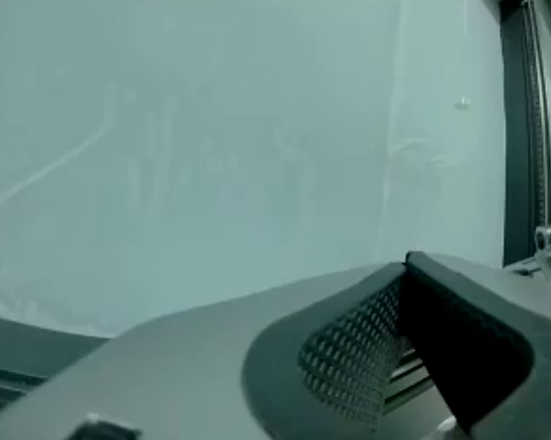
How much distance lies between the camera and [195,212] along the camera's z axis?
0.215m

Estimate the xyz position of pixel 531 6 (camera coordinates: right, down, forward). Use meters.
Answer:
(0.579, -0.494, 0.354)

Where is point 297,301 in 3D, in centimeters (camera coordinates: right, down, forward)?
(0.6, 2.5, 9.2)

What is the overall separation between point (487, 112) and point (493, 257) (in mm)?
290

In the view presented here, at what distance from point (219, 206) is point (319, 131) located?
0.109m

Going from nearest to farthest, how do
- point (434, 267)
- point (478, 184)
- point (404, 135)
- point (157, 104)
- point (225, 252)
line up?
point (434, 267), point (157, 104), point (225, 252), point (404, 135), point (478, 184)

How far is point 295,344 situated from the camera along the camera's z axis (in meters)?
0.073

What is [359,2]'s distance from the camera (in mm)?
251

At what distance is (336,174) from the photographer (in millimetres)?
268

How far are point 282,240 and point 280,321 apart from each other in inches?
6.56

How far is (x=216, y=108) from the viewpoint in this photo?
21.1cm

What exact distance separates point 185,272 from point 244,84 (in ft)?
0.469

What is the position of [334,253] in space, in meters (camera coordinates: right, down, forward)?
(0.054, 0.033, 0.275)

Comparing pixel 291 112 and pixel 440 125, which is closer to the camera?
pixel 291 112

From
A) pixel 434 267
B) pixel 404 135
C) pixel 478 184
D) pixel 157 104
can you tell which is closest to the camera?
pixel 434 267

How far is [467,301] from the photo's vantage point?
7.2 centimetres

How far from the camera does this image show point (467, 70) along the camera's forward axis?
1.195 ft

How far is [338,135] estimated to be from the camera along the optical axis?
264 millimetres

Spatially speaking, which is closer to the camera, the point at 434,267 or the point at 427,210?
the point at 434,267

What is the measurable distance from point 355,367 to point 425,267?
0.134 feet

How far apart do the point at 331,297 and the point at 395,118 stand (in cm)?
27.4

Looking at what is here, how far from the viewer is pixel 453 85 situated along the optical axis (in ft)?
1.138

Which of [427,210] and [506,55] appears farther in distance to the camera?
[506,55]
